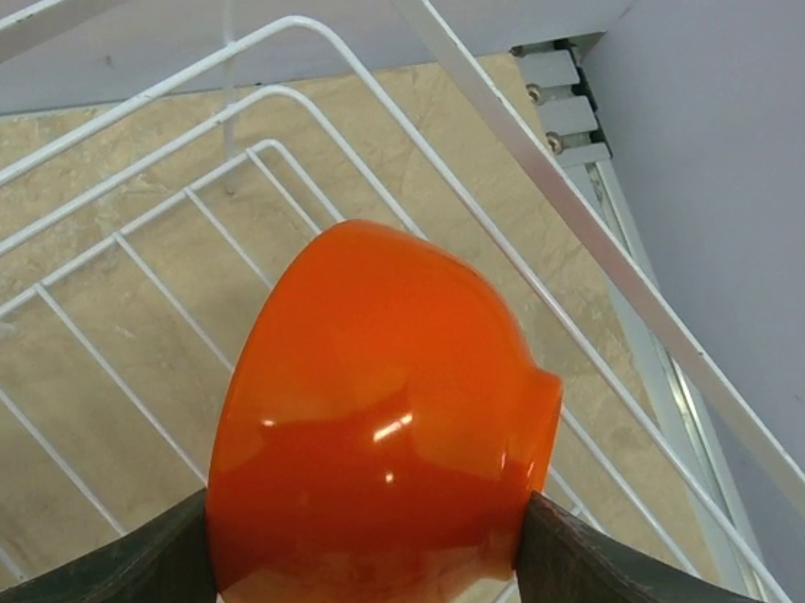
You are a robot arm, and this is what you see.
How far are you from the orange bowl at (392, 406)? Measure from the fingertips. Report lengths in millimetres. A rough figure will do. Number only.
36
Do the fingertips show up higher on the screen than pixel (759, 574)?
yes
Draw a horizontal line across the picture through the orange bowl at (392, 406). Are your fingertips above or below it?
below
